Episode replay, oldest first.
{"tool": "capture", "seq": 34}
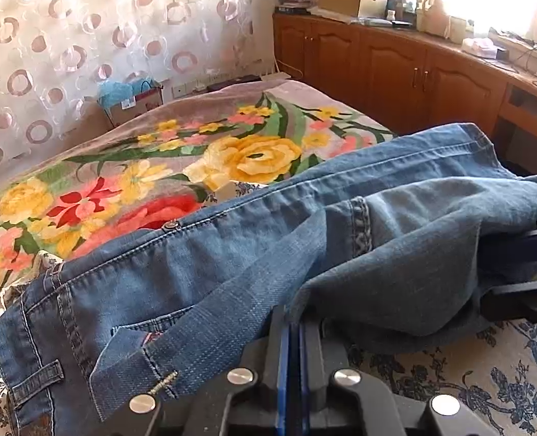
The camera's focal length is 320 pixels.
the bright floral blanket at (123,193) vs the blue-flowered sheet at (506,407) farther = bright floral blanket
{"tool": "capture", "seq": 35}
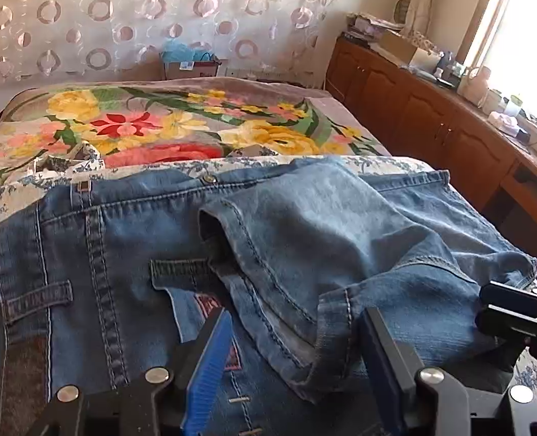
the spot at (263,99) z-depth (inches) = 47
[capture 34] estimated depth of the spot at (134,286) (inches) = 7
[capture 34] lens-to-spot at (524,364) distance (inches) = 6
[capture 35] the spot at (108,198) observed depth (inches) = 7
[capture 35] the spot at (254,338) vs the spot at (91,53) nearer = spot at (254,338)
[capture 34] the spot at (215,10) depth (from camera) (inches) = 59
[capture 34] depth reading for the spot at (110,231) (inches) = 26
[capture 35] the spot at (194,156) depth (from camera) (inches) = 31
